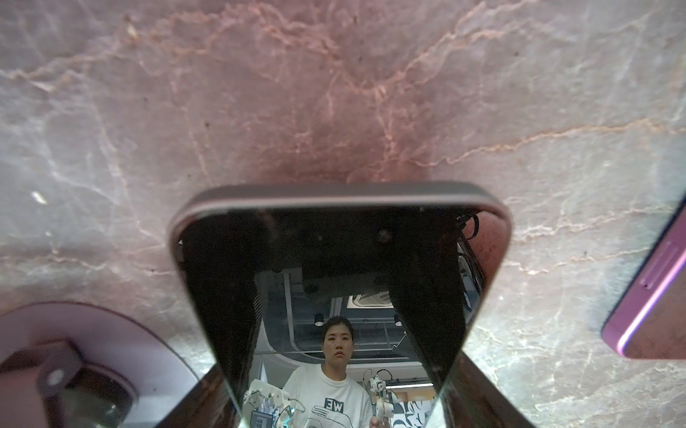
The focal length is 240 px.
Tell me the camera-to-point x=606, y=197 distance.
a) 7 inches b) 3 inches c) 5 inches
b
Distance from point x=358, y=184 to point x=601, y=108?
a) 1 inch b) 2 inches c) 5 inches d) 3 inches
d
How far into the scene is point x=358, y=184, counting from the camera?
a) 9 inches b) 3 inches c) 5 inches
b
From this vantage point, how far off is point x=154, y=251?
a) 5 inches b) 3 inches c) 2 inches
b
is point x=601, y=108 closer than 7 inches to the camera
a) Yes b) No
a
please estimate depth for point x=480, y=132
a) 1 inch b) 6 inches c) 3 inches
c
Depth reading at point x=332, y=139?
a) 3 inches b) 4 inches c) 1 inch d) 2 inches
a
